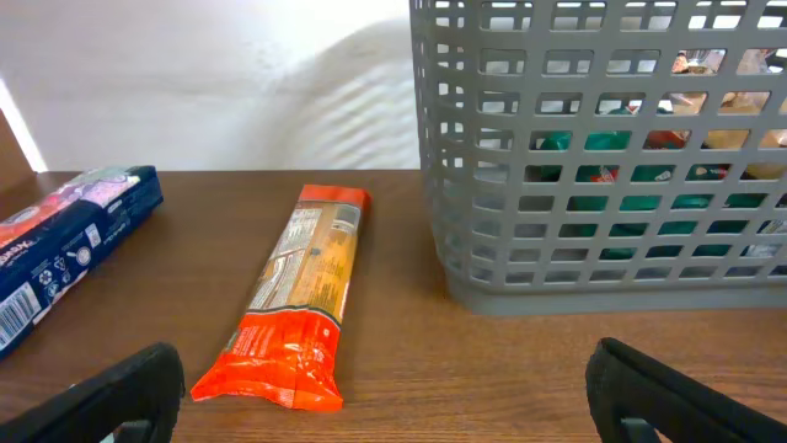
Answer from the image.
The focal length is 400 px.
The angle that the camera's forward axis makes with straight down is 60 degrees.
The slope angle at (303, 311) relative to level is 1 degree.
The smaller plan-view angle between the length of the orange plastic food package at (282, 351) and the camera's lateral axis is 86 degrees.
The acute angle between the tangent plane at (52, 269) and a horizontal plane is 86 degrees.
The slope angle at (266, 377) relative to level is 72 degrees.
